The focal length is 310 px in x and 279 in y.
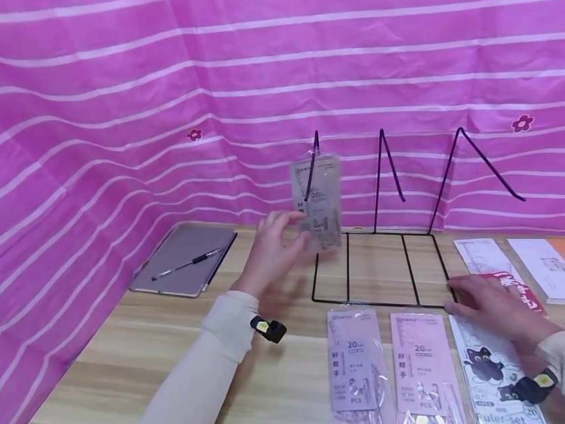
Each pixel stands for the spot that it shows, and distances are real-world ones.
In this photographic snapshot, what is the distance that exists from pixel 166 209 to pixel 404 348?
58.0 cm

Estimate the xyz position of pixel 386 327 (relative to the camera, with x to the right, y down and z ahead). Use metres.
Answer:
(0.171, 0.212, 0.504)

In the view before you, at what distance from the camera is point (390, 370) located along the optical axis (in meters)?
0.439

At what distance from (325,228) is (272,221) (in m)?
0.118

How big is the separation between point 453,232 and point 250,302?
494 millimetres

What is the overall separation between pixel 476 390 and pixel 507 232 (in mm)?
382

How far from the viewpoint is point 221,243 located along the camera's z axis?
2.342 ft

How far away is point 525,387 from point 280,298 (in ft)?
1.255

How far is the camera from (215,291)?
0.620 m

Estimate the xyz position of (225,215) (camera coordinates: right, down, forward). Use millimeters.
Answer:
(-140, 10, 782)

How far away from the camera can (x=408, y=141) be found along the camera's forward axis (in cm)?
57.7

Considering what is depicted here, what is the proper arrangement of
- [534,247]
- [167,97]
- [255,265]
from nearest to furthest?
[255,265]
[167,97]
[534,247]

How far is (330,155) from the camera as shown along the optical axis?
0.488 m

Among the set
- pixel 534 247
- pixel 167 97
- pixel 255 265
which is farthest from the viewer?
pixel 534 247

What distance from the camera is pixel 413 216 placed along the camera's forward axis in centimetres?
67.7

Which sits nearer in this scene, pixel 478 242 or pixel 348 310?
pixel 348 310

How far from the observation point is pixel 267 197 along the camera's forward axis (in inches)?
27.67

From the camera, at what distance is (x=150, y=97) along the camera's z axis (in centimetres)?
50.7

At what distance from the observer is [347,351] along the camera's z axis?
1.548ft

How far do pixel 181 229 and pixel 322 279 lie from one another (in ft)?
1.274

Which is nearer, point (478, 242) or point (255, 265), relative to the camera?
point (255, 265)

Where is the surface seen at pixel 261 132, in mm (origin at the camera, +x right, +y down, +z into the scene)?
(-38, -159, 568)
